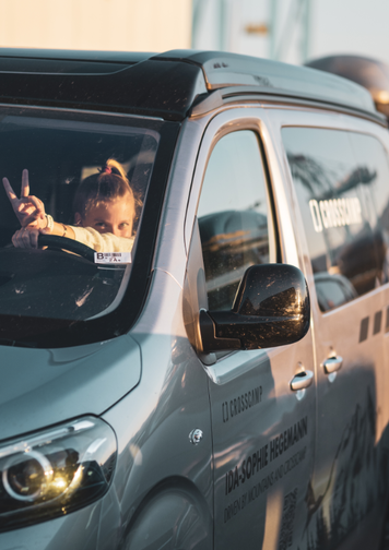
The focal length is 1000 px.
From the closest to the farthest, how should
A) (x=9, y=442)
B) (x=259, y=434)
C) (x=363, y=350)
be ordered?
(x=9, y=442) → (x=259, y=434) → (x=363, y=350)

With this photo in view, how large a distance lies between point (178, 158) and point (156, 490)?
0.92 m

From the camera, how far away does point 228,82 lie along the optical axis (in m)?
3.04

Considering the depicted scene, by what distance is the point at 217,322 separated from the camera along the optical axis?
2540mm

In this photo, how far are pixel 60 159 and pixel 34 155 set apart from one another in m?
0.08

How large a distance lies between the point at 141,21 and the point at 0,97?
2503 centimetres

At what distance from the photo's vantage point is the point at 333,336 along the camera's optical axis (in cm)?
354

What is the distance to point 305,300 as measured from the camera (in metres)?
2.65

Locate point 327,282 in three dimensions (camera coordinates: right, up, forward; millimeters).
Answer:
(478, -26, 3618)

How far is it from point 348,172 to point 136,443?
7.82ft

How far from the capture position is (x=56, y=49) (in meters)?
3.19

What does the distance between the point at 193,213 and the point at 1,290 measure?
0.55m

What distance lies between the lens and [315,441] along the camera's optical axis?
331cm

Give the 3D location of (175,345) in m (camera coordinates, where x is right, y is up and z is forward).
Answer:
(-0.05, -0.17, 2.39)

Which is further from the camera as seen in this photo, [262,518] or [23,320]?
[262,518]

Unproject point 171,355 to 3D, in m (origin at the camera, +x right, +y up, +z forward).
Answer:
(-0.06, -0.19, 2.36)

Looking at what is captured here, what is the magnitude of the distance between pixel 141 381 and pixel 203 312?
1.35 ft

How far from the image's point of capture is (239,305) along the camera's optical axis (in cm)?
258

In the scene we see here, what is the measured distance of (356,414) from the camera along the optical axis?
12.5 ft

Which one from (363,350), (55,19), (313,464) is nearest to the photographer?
(313,464)

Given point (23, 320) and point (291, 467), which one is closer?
point (23, 320)

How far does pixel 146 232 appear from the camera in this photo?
2546mm

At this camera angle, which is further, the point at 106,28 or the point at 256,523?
the point at 106,28
